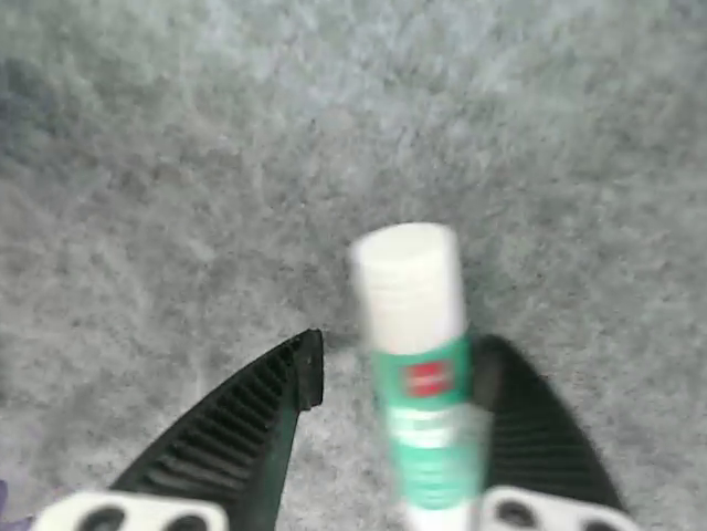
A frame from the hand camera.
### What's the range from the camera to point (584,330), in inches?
4.8 in

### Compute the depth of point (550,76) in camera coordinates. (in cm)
9.8 cm

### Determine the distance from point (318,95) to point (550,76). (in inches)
1.8 in

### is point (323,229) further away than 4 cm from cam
yes

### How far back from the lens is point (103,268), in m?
0.116 m

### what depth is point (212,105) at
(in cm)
10.1 cm

